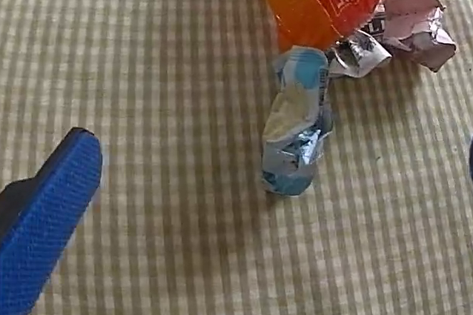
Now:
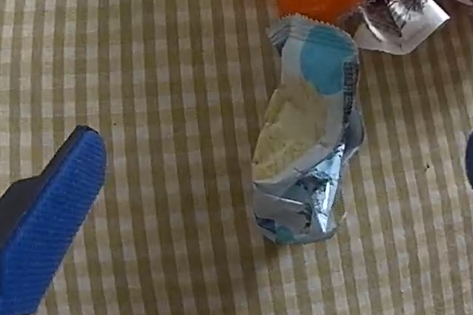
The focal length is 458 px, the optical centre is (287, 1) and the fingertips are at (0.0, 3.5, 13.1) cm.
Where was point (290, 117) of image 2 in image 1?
[287, 108]
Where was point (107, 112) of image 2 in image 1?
[164, 107]
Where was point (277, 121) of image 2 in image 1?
[279, 111]
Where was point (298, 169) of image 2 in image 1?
[292, 136]
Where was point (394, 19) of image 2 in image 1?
[354, 55]
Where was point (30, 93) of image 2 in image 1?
[108, 91]
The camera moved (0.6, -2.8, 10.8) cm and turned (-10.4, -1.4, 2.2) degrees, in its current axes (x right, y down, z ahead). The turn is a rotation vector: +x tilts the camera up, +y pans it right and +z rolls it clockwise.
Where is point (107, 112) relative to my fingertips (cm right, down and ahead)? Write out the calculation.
Same point in image 1: (164, 107)
Lens distortion: significant, but it mostly cancels in the depth
Corrected for the turn = (164, 107) rotated by (10.4, 1.4, -2.2) degrees = (181, 26)
Disparity in y = 26 − 112 = -86 px
Pixels from centre = 26 − 1 = 25 px
Depth = (focal length × move down − pixels from centre × move ahead) / disparity = (458 × (-2.8) − 25 × 10.8) / (-86) = (-1282.4 − 270) / (-86) = -1552.4 / (-86) = 18.1 cm
Right of the camera ≈ -7.7 cm
Down from the camera ≈ 4.7 cm
From the fingertips = (right, down, depth) − fingertips = (-7.7, 4.7, 18.1) − (0.0, 3.5, 13.1) = (-7.7, 1.2, 5.0) cm
Would closing now pinch that exact spot? no
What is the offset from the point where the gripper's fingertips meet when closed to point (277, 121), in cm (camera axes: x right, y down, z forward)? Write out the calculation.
Same point in image 1: (279, 111)
Lens distortion: small
Corrected for the turn = (279, 111) rotated by (10.4, 1.4, -2.2) degrees = (293, 26)
Disparity in y = 26 − 121 = -95 px
Pixels from centre = 26 − 1 = 25 px
Depth = (focal length × move down − pixels from centre × move ahead) / disparity = (458 × (-2.8) − 25 × 10.8) / (-95) = (-1282.4 − 270) / (-95) = -1552.4 / (-95) = 16.3 cm
Right of the camera = (x − centre x) × depth / focal length = (277 − 287) × 16.3 / 458 = -0.4 cm
Down from the camera = (y − centre y) × depth / focal length = (121 − 1) × 16.3 / 458 = 4.3 cm
From the fingertips = (right, down, depth) − fingertips = (-0.4, 4.3, 16.3) − (0.0, 3.5, 13.1) = (-0.4, 0.8, 3.2) cm
Would closing now pinch that exact spot? no
